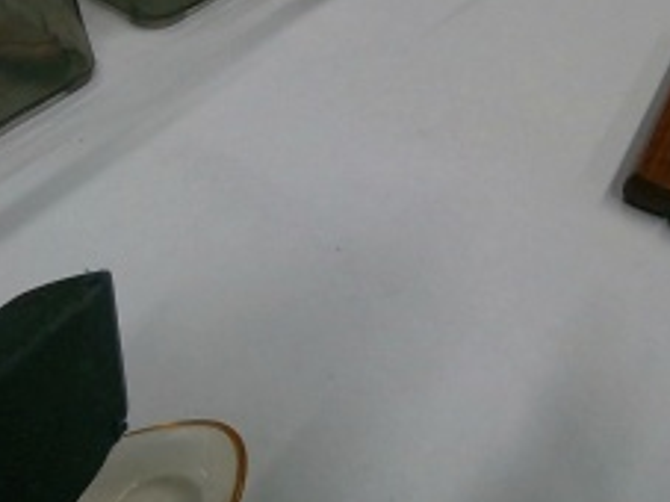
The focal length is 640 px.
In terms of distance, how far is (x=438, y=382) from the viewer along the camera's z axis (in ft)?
0.46

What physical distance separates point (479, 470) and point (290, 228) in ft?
0.25

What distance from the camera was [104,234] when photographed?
0.16 meters

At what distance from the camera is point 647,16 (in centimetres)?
23.7

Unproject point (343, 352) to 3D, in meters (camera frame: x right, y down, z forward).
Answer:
(0.002, 0.023, 0.146)

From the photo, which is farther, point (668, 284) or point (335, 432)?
point (668, 284)

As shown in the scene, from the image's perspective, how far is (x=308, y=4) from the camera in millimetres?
231

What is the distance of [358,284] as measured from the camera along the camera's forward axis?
15.7cm

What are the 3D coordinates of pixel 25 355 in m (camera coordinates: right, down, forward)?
(-0.032, 0.011, 0.069)

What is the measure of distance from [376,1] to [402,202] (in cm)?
9.9

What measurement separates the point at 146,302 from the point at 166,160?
0.05m

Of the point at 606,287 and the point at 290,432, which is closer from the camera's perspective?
the point at 290,432

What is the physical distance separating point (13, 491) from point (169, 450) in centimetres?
6.5

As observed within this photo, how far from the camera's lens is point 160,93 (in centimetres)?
19.8

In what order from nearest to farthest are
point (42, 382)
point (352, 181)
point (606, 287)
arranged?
point (42, 382) → point (606, 287) → point (352, 181)

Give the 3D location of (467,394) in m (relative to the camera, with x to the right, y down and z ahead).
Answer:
(0.029, 0.032, 0.140)

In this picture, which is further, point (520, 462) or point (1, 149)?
point (1, 149)

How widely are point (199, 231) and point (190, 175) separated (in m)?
0.02

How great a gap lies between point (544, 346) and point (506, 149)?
0.219 ft

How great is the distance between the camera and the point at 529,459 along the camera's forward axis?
0.13 meters

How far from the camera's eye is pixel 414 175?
18.0cm

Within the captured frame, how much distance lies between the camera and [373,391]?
14.0 centimetres

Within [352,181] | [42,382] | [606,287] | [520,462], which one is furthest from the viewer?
[352,181]
